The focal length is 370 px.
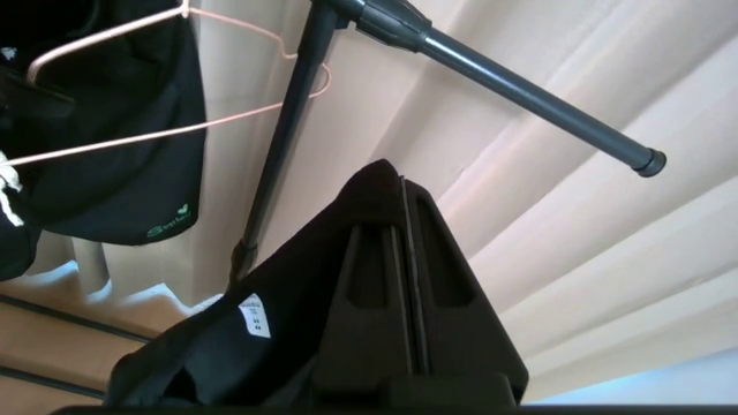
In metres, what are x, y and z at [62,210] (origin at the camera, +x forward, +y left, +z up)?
(0.520, 0.434, -0.001)

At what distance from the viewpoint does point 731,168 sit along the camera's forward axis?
0.497 m

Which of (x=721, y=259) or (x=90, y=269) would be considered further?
(x=90, y=269)

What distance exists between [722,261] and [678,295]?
0.113 m

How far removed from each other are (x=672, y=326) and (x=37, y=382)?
1524mm

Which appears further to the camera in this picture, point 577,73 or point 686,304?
point 686,304

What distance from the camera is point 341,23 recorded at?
10.63 inches

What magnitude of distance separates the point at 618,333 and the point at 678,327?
113 mm

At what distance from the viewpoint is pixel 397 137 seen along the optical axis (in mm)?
610

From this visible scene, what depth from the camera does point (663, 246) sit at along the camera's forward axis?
0.619m

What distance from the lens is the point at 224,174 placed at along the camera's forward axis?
72.7 centimetres

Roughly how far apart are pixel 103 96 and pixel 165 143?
13.1cm

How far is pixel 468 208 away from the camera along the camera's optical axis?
0.650 metres

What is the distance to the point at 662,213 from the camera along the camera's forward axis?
573 millimetres

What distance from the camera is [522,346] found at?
969mm

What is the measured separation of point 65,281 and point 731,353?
68.46 inches

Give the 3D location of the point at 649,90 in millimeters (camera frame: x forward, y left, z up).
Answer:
(441, -344, 145)

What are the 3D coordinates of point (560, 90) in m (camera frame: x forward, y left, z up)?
(0.454, -0.242, 0.148)

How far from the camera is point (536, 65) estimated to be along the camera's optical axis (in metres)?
0.433

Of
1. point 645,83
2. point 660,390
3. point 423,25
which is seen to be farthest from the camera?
point 660,390

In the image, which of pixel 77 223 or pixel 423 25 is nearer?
pixel 423 25

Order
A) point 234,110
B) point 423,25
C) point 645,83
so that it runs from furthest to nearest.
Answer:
point 234,110 > point 645,83 > point 423,25

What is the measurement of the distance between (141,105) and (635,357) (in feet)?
3.838
